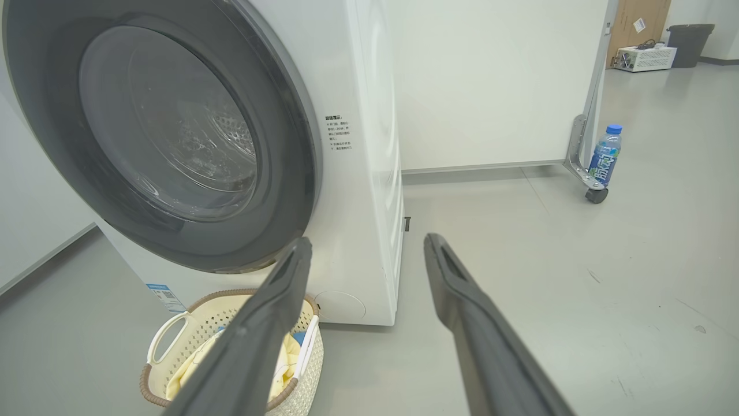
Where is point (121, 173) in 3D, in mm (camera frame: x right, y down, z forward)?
(-415, -55, 473)

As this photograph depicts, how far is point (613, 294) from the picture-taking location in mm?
592

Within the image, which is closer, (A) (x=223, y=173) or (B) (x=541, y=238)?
(A) (x=223, y=173)

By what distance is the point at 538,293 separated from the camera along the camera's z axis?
0.62 m

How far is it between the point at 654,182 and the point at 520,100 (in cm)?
51.9

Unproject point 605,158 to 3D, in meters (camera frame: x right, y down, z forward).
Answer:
(0.744, -0.147, 0.879)

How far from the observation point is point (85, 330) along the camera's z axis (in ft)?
2.42

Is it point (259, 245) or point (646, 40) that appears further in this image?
point (646, 40)

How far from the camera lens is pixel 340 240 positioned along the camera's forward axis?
1.545ft

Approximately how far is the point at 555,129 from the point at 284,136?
936 millimetres

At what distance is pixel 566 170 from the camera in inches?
41.19

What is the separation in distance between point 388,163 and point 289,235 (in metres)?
0.22

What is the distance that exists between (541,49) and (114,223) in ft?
3.64

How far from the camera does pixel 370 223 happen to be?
44.1cm

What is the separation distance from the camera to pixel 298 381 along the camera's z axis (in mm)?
402

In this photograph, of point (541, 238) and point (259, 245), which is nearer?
point (259, 245)

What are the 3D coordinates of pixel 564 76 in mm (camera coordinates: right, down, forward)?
(589, -387, 841)

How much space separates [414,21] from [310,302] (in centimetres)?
78.7

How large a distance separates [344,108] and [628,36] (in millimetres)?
2985

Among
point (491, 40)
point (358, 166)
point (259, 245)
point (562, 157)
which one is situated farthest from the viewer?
point (562, 157)

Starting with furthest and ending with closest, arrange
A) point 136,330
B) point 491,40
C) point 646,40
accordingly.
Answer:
point 646,40 → point 491,40 → point 136,330

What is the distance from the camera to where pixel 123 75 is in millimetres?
401

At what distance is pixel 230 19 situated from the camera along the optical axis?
275 millimetres
